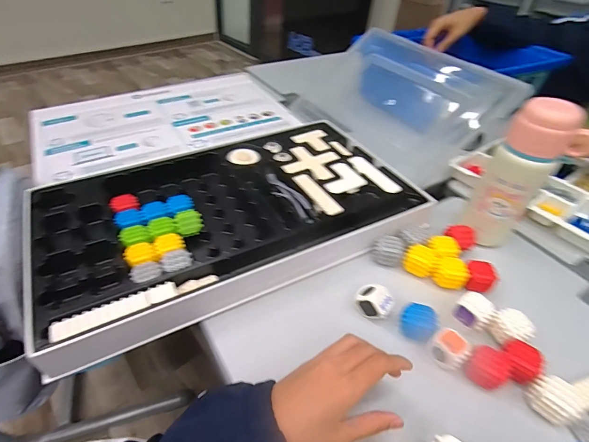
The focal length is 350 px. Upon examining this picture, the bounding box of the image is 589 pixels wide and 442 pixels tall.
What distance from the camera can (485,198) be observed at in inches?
20.11

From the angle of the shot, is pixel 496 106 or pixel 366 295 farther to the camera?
pixel 496 106

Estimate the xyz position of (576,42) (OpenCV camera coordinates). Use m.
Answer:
(0.697, -0.445, 0.926)

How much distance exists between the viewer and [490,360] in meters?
0.386

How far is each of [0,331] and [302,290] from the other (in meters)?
0.436

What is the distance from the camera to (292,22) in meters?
2.170

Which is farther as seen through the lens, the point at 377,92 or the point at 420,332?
the point at 377,92

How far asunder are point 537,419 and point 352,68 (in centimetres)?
73.4

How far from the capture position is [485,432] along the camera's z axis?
364 millimetres

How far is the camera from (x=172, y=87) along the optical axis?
0.913 m

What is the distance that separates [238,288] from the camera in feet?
1.450

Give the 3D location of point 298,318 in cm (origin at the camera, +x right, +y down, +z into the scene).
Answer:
(0.3, 13.0, 46.7)

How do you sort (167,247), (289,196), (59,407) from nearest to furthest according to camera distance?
(167,247), (289,196), (59,407)

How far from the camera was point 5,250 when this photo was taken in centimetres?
41.9

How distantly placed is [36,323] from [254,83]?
794 mm

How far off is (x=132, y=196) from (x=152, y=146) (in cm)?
20.3

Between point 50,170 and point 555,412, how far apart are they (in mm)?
787

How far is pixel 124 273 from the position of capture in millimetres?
410

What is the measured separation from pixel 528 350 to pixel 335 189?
0.311 metres

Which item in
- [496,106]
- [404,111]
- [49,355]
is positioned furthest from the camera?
[404,111]

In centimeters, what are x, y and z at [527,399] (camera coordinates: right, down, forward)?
(24.0, 18.6, 38.3)

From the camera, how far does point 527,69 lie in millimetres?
852
